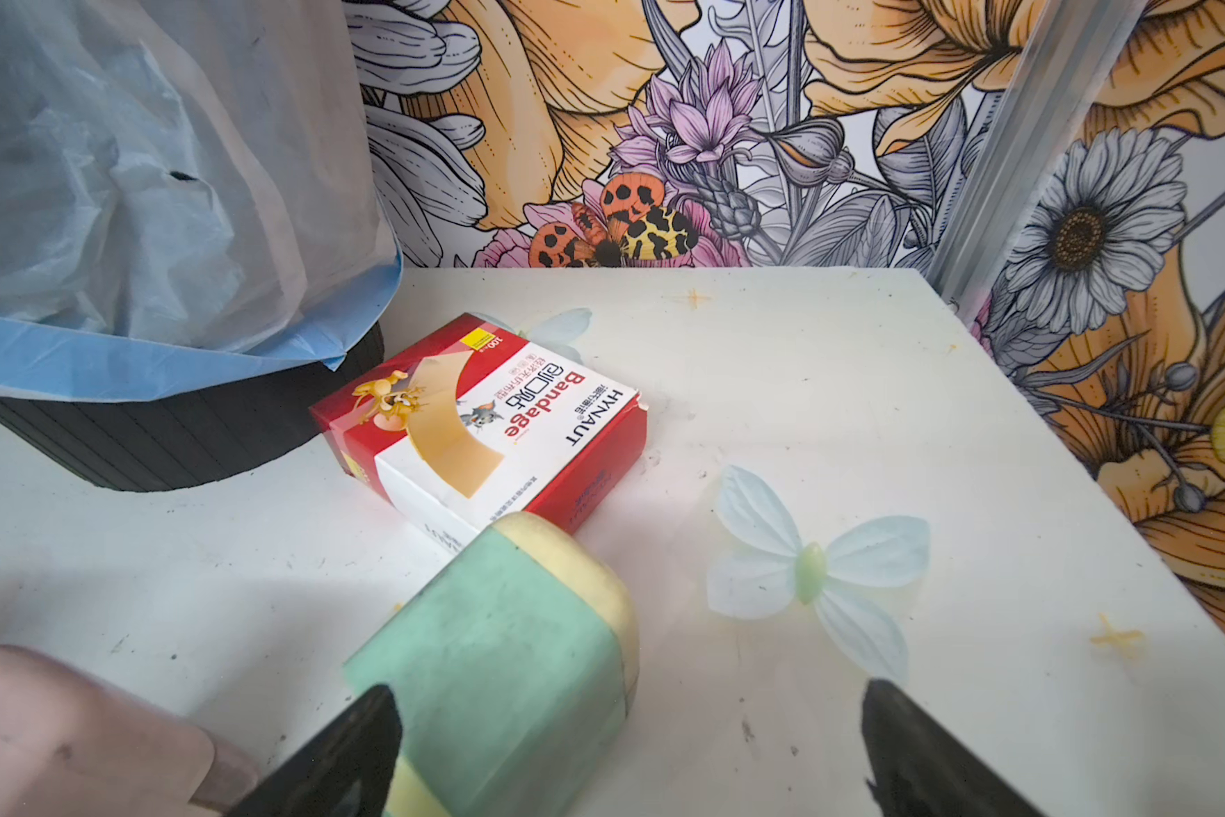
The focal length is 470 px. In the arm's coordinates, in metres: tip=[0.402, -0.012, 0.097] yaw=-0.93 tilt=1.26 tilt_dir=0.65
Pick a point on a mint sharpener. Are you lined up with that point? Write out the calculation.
Mint sharpener: at (500, 649)
Going straight down, the gripper lands at: (636, 803)
Gap right in the picture ≈ -0.031 m
Gap up in the picture ≈ 0.015 m
Picture right, in the arm's axes = (cos(yaw), sin(yaw)) = (cos(-0.93), sin(-0.93)) = (0.598, -0.802)
Picture up, in the arm's axes = (-sin(yaw), cos(yaw)) = (0.802, 0.598)
Move = gap right * picture right + gap up * picture up = -0.031 * (0.598, -0.802) + 0.015 * (0.802, 0.598) = (-0.007, 0.034) m
New position = tip + move = (0.402, -0.012) + (-0.007, 0.034) = (0.395, 0.022) m
Length of the move = sqrt((-0.007)^2 + 0.034^2) = 0.035 m
Lined up (within 0.02 m)? 0.035 >= 0.02, so no
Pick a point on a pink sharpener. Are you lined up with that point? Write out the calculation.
Pink sharpener: at (80, 736)
Going straight down, the gripper lands at: (636, 803)
Gap right in the picture ≈ -0.128 m
Gap up in the picture ≈ -0.002 m
Picture right, in the arm's axes = (cos(yaw), sin(yaw)) = (cos(-0.93), sin(-0.93)) = (0.598, -0.802)
Picture up, in the arm's axes = (-sin(yaw), cos(yaw)) = (0.802, 0.598)
Move = gap right * picture right + gap up * picture up = -0.128 * (0.598, -0.802) + (-0.002) * (0.802, 0.598) = (-0.078, 0.101) m
New position = tip + move = (0.402, -0.012) + (-0.078, 0.101) = (0.324, 0.089) m
Length of the move = sqrt((-0.078)^2 + 0.101^2) = 0.128 m
Lined up (within 0.02 m)? 0.128 >= 0.02, so no
